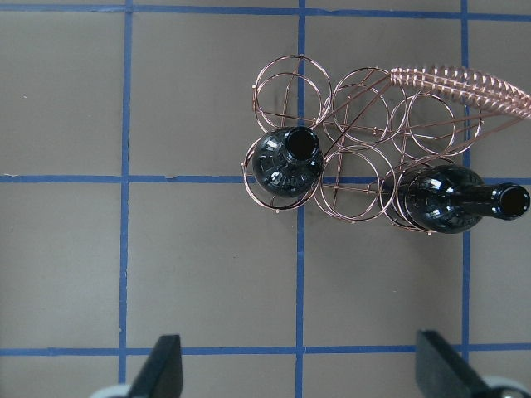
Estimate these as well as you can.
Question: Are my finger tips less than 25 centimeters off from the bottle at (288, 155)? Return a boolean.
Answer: true

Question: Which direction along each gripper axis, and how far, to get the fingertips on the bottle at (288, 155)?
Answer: 0.3 centimeters right, 7.9 centimeters up and 13.3 centimeters forward

